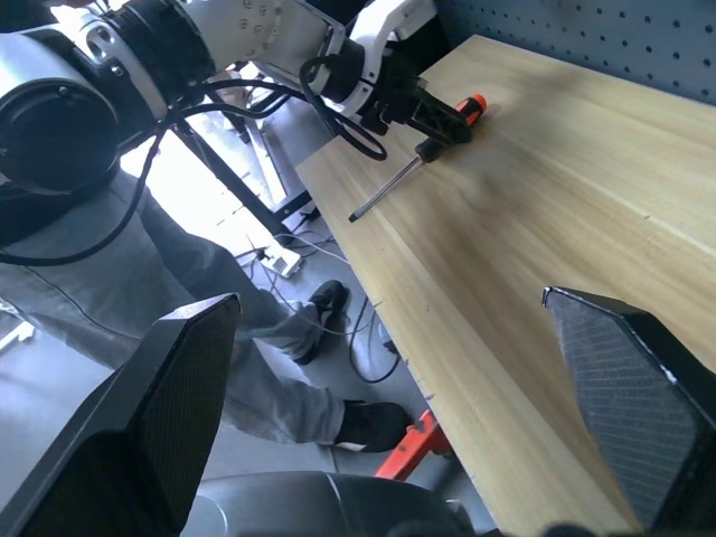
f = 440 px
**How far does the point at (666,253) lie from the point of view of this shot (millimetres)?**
approximately 272 millimetres

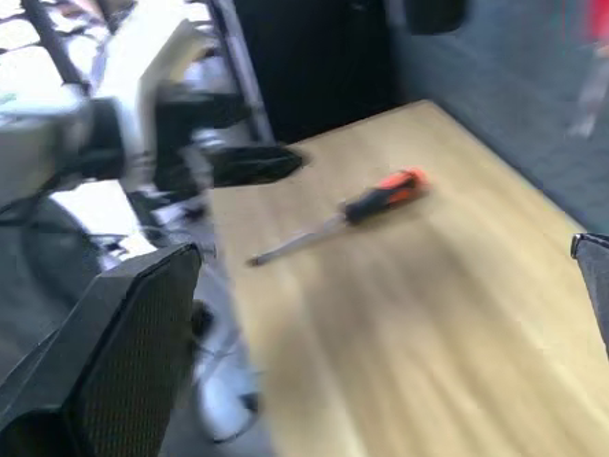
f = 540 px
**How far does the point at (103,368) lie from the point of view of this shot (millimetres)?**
approximately 68 millimetres

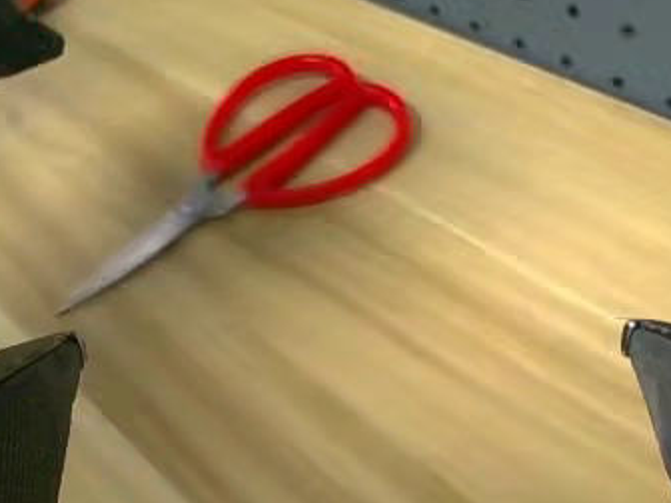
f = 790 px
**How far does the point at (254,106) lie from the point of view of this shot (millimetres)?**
approximately 361 millimetres

